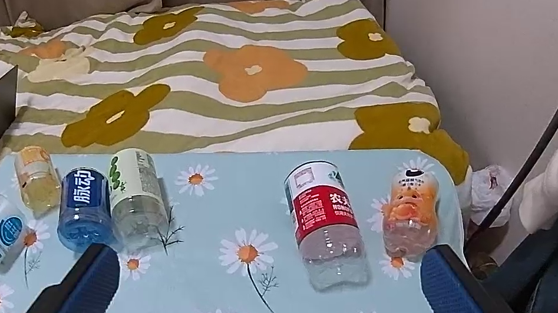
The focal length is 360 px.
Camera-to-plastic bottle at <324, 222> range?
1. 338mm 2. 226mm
1. 338mm
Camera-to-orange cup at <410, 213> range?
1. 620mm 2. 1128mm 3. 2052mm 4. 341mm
4. 341mm
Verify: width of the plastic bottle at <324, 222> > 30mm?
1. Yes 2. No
1. Yes
